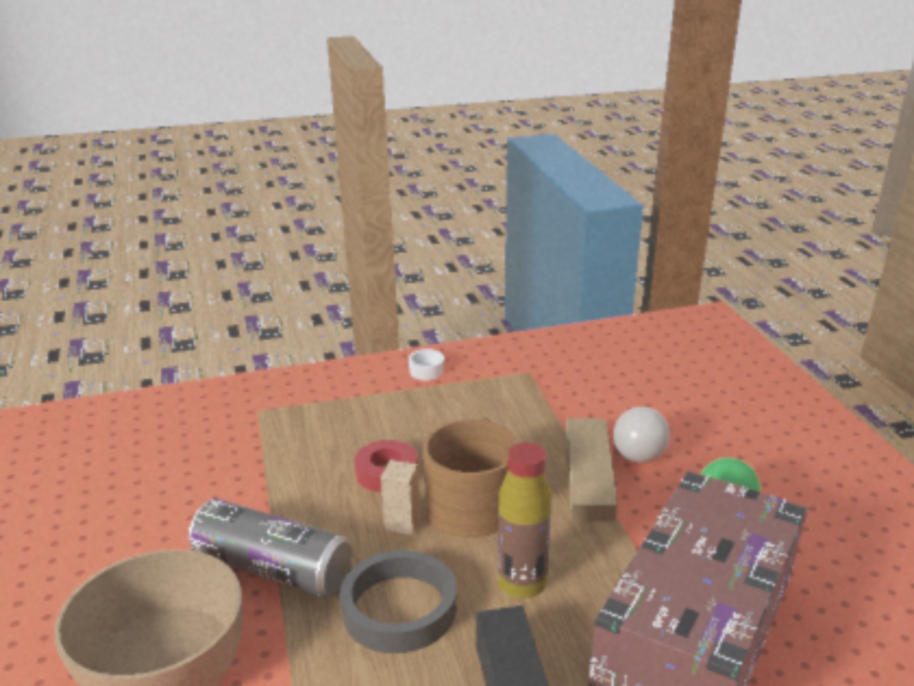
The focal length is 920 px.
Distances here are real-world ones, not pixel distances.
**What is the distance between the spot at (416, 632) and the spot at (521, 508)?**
0.126m

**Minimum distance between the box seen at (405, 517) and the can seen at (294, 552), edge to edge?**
0.056m

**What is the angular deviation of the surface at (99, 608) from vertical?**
12°

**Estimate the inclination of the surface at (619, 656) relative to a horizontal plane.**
90°

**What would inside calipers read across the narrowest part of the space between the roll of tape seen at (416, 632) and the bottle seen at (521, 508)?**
0.040m

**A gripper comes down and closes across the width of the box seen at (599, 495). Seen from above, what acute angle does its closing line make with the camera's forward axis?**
86°

